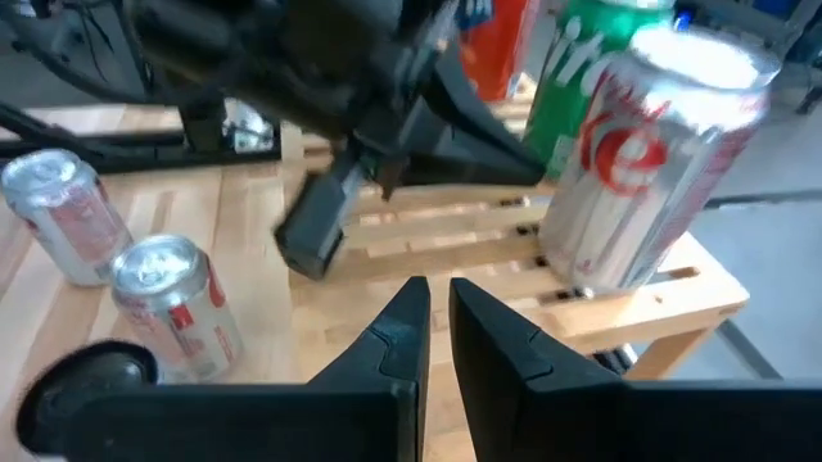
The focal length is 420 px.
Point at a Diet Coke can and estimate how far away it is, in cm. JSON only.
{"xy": [677, 108], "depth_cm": 15.9}
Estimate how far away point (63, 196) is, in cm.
34.1
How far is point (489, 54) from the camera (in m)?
0.346
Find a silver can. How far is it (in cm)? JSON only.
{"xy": [53, 186], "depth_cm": 33.7}
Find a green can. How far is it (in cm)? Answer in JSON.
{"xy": [597, 23], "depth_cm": 22.9}
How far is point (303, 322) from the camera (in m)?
0.207
